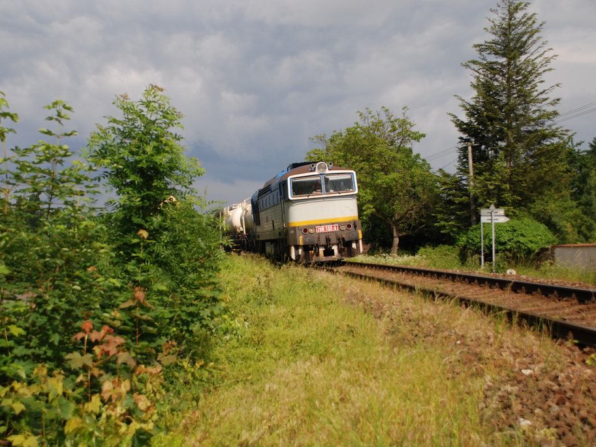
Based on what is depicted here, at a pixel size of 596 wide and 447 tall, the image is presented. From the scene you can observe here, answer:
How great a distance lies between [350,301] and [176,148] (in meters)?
4.81

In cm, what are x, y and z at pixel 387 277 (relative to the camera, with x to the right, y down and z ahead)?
(252, 153, 1351)

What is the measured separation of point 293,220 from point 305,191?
1.08m

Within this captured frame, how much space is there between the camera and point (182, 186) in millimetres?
5062

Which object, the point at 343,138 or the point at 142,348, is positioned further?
the point at 343,138

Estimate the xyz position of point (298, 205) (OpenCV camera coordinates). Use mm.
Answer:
(-4, -592, 16052)

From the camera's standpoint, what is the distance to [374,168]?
30156mm

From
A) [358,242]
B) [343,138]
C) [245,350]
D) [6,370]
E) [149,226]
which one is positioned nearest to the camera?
[6,370]

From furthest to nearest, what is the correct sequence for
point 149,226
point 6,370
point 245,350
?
point 245,350 > point 149,226 > point 6,370

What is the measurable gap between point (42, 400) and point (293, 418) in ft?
6.36

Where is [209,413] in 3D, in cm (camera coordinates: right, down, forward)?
(-78, 166, 415)

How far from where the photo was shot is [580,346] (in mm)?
5973

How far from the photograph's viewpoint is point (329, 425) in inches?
149

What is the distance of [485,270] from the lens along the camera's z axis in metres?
15.9

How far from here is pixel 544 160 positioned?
21633mm

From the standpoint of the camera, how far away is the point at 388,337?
20.0 ft

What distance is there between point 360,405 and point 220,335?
2.58m

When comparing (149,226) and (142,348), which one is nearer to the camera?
(142,348)

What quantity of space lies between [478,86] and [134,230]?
851 inches

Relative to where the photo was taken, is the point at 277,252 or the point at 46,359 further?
the point at 277,252

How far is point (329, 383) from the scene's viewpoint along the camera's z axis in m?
4.64

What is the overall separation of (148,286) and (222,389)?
129 cm

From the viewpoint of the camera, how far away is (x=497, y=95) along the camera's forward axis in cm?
2269
